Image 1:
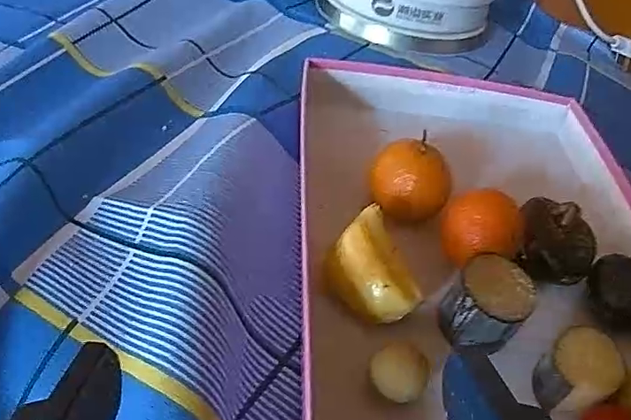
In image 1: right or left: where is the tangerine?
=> right
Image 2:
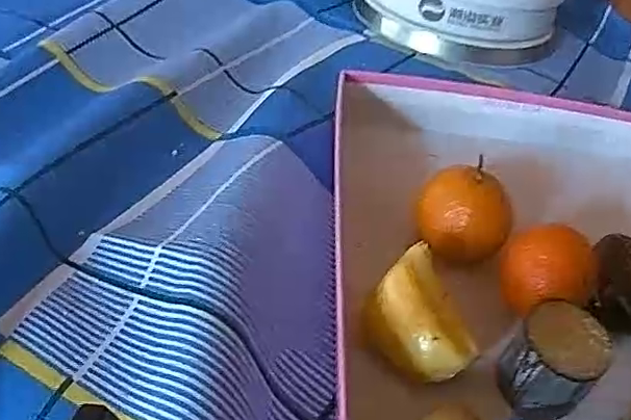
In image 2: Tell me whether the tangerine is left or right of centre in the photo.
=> right
